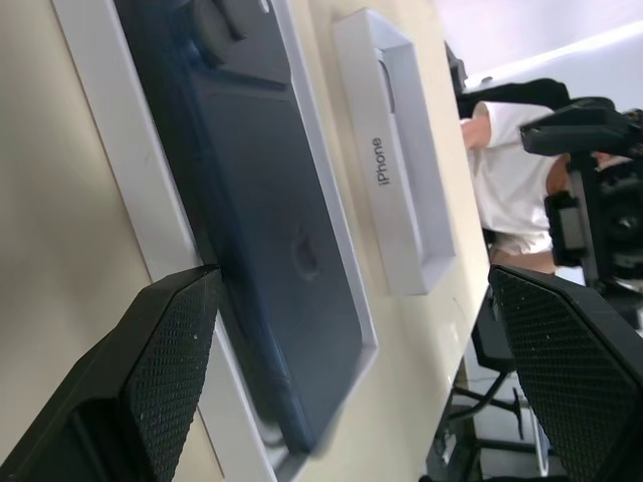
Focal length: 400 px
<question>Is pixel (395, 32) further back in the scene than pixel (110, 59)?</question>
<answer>yes</answer>
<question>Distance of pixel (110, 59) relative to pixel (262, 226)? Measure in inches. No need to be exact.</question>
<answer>2 inches</answer>
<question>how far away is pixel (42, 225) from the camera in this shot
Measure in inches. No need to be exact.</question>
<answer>4 inches</answer>
